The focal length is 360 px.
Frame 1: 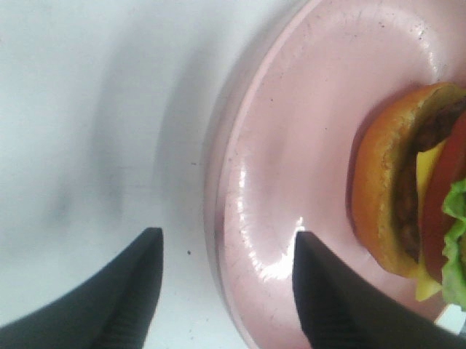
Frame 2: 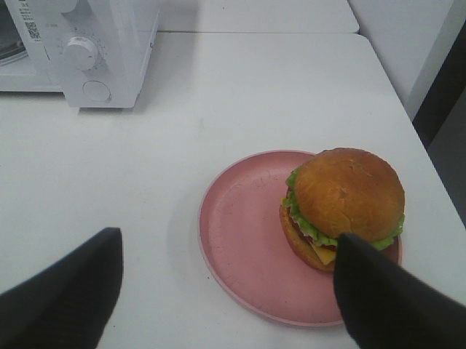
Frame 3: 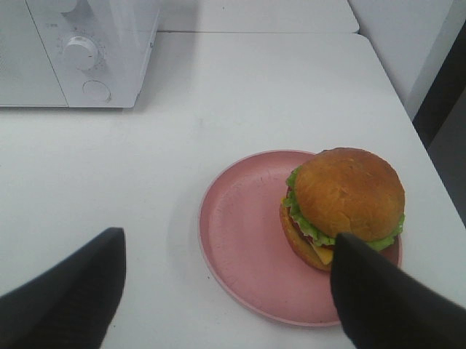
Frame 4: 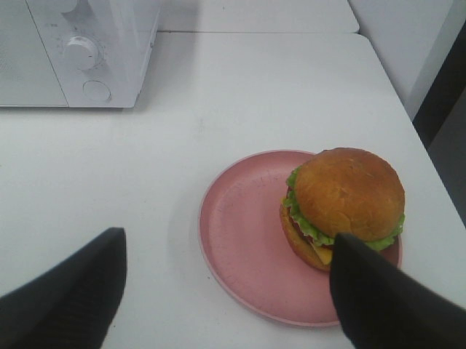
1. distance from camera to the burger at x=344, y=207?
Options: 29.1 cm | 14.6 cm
29.1 cm
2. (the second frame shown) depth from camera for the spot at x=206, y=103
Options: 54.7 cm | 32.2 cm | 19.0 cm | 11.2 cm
54.7 cm
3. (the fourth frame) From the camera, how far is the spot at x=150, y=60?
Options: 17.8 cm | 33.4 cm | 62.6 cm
62.6 cm
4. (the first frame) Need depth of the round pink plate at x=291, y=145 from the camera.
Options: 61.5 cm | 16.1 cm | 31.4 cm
16.1 cm
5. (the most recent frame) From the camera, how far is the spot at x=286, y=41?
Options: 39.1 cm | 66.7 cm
66.7 cm
